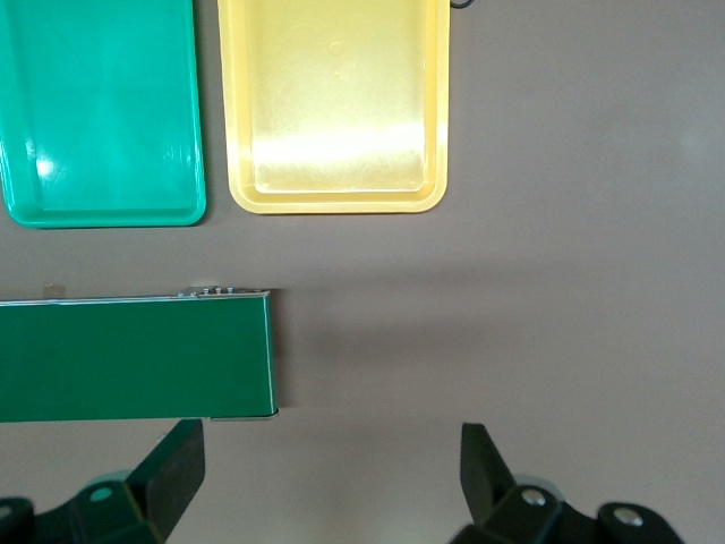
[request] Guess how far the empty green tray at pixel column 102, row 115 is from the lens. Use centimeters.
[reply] 54.4
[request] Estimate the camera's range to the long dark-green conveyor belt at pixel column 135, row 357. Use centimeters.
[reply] 52.7
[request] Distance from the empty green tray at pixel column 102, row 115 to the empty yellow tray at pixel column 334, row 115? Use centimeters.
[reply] 29.1
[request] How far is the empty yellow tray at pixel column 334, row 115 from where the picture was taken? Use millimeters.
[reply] 541
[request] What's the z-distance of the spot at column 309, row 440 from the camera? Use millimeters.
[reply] 615
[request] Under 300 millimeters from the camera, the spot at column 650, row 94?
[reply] No.
